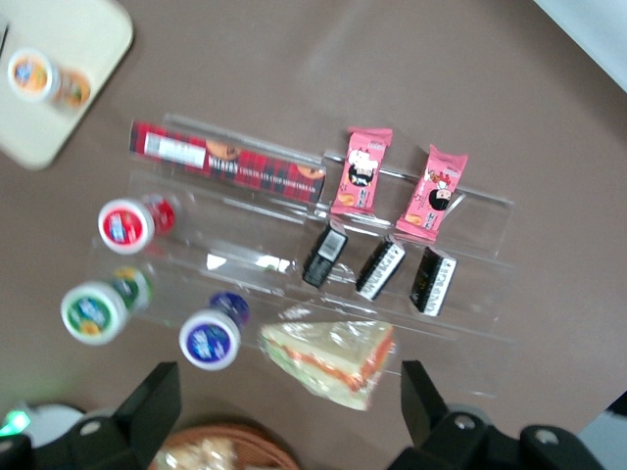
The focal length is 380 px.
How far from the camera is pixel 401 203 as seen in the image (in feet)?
1.872

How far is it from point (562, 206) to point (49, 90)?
0.731 m

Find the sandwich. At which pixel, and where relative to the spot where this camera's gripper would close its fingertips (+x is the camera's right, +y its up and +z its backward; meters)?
[327, 360], offset (0.020, -0.071, -0.218)

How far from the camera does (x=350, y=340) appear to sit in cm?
40.1

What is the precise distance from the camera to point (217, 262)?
0.577 m

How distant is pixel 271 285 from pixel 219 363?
8.61 inches

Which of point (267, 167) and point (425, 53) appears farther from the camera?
point (425, 53)

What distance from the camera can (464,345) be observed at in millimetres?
611

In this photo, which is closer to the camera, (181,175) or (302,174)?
(302,174)

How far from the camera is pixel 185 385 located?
631mm

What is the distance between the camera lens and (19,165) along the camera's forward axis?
22.32 inches

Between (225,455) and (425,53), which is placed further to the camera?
(225,455)

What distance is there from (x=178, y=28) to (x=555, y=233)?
2.097ft

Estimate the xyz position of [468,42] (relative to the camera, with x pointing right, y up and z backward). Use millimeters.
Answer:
(215, 275, -533)

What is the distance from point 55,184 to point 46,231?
0.252ft

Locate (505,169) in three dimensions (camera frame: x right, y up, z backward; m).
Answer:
(0.281, 0.099, -0.564)

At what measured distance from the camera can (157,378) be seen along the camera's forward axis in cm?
12.6

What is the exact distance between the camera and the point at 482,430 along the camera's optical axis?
91 mm
